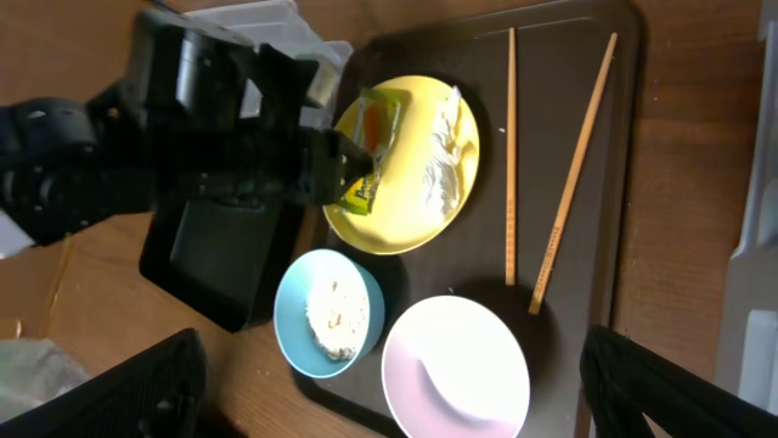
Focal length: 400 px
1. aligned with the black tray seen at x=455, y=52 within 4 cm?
No
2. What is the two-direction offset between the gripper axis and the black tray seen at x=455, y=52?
To center the black tray seen at x=455, y=52 on the tool axis, the gripper moves 6.9 cm to the right and 5.7 cm up.
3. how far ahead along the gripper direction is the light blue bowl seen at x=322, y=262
It's 27.4 cm.
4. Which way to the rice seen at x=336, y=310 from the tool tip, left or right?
The rice seen at x=336, y=310? left.
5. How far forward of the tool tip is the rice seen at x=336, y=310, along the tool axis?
25.8 cm or so.
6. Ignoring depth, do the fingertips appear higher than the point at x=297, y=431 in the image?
Yes.
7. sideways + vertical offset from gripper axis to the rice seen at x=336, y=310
The alignment correction needed for the rice seen at x=336, y=310 in the gripper's frame is 5.3 cm to the left and 18.5 cm down.
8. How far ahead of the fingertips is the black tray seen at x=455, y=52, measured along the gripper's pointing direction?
About 36.3 cm.
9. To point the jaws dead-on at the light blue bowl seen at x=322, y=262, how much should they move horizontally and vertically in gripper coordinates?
It's 6.6 cm to the left and 13.7 cm down.
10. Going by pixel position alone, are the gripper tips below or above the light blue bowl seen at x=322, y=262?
The gripper tips appear below the light blue bowl seen at x=322, y=262 in the photo.
